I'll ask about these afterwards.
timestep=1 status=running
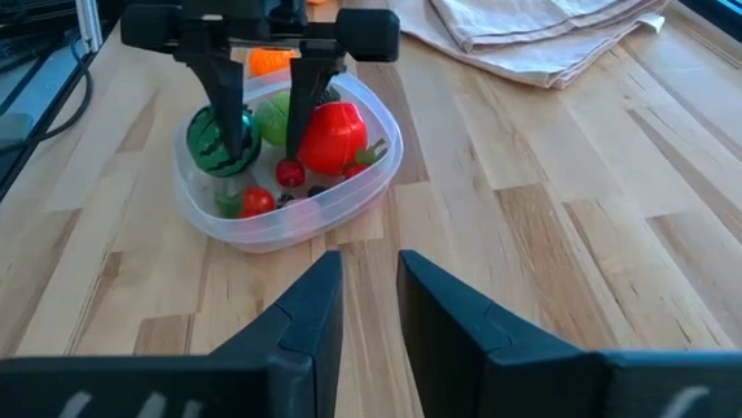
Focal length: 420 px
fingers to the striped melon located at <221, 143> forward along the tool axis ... 8.1 inches.
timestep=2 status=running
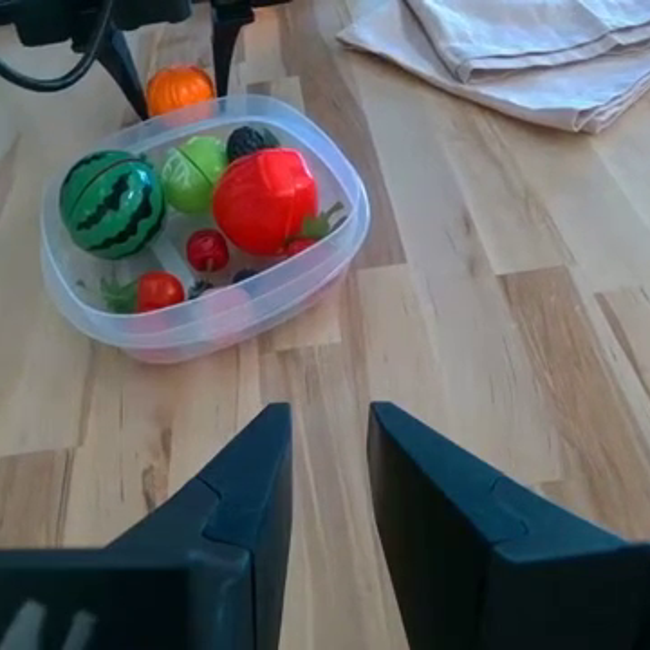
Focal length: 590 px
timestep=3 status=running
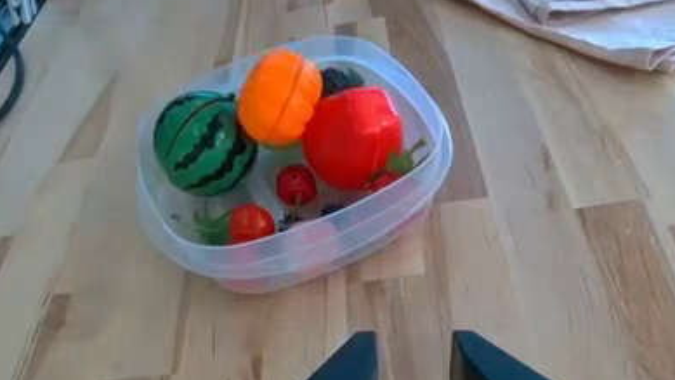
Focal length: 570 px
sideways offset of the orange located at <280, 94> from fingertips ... Left 2.3 inches.
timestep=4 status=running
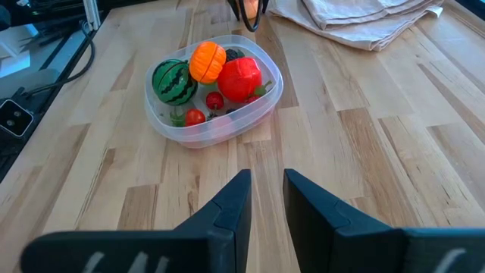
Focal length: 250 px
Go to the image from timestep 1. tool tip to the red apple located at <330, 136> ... 8.0 inches.
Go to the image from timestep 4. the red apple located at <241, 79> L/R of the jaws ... Left.
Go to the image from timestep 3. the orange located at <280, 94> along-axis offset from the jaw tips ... 8.2 inches.
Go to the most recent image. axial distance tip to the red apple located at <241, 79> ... 8.0 inches.
